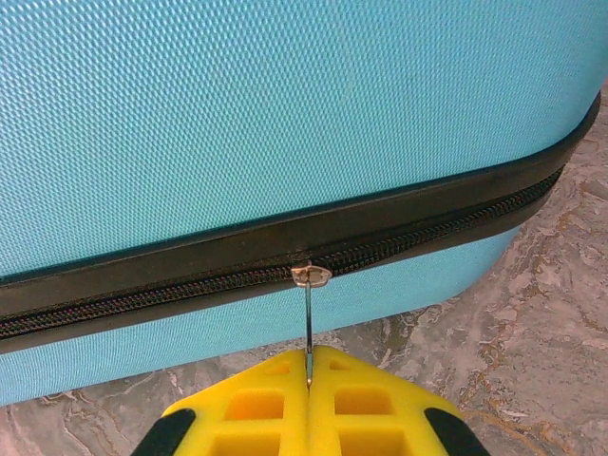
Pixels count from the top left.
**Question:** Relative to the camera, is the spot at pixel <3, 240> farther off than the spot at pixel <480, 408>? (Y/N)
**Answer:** N

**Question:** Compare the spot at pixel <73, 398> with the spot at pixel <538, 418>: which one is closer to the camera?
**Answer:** spot at pixel <538, 418>

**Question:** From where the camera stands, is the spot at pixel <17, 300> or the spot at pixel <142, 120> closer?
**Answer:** spot at pixel <142, 120>

